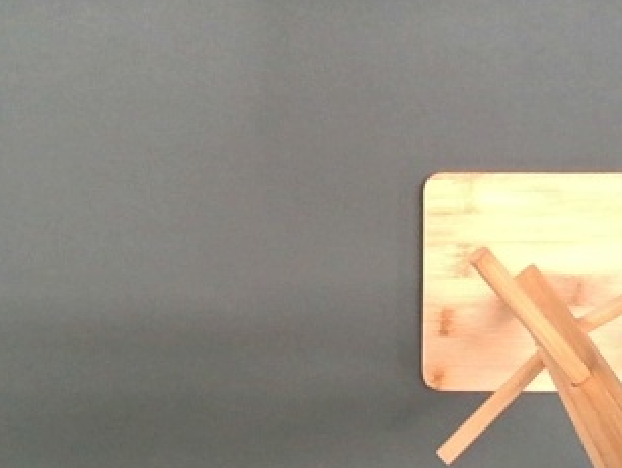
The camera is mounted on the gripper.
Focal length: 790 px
From this vantage point, how far off is the spot at pixel (169,398)? About 613 millimetres
The spot at pixel (371,317) is how far from the spot at pixel (3,193)? About 289 millimetres
how far is the spot at pixel (169,398) from the spot at pixel (306,7) in real life About 310 millimetres
i need the depth for the spot at pixel (537,414) About 581 millimetres
How far off is the spot at pixel (3,193) from whoever took this picture? About 600 millimetres
Tell me how far into the scene the spot at pixel (31,317) sits, measured from the camera. About 614 millimetres
I'd like the distance from the camera to the spot at pixel (306,7). About 550 millimetres
Does the spot at pixel (383,100) sit beyond the 330 millimetres mark from the camera? Return a boolean. True
